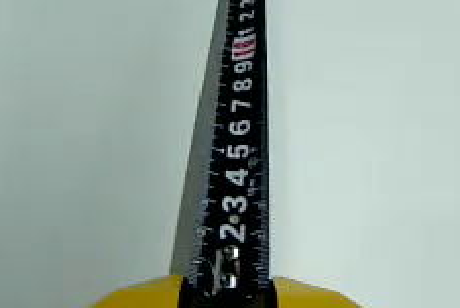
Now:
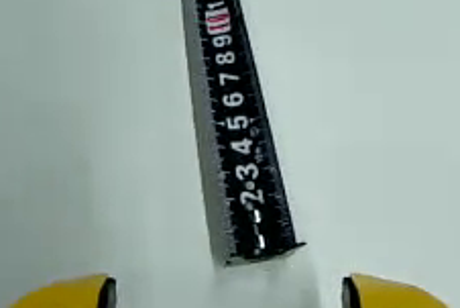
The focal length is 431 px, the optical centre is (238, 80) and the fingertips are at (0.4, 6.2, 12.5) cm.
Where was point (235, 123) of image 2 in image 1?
[235, 151]
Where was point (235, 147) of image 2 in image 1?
[229, 177]
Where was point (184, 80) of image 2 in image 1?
[195, 102]
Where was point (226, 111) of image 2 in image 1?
[230, 138]
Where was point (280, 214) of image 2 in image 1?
[258, 256]
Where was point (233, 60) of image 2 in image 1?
[249, 87]
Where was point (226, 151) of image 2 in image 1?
[218, 179]
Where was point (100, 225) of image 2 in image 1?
[104, 240]
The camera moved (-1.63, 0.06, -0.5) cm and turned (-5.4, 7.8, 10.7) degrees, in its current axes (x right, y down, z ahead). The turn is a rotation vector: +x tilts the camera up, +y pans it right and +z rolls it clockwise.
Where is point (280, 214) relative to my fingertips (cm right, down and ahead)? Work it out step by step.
Same point in image 1: (258, 256)
Lens distortion: large, but it mostly cancels out here
Without the rotation = (258, 256) rotated by (5.4, -7.8, -10.7) degrees = (227, 209)
Parallax in x = 227 - 280 = -53 px
Pixels from centre = 227 - 238 = -11 px
Depth = (focal length * move right - pixels from centre * move ahead) / parallax = (431 * (-1.63) - (-11) * (-0.5)) / (-53) = (-702.53 - 5.5) / (-53) = -708.03 / (-53) = 13.4 cm
Right of the camera ~ 1.4 cm
Down from the camera ~ 4.3 cm
Offset = (right, down, depth) - fingertips = (1.4, 4.3, 13.4) - (0.4, 6.2, 12.5) = (1.0, -1.9, 0.9) cm
Is that point where the fingertips would close? no
